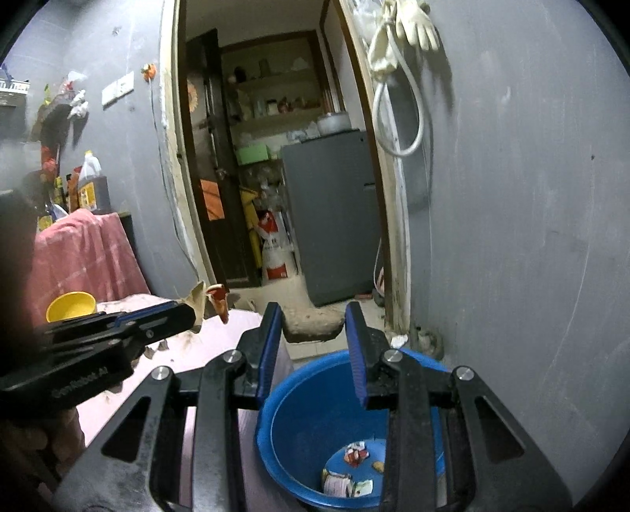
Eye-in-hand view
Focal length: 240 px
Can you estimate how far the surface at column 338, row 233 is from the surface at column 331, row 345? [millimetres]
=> 523 mm
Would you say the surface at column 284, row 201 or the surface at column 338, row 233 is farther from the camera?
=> the surface at column 284, row 201
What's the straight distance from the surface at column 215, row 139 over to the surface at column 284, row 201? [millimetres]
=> 654 mm
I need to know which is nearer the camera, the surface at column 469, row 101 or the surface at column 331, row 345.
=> the surface at column 469, row 101
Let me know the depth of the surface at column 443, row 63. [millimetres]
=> 423 mm
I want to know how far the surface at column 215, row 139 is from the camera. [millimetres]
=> 1388 mm
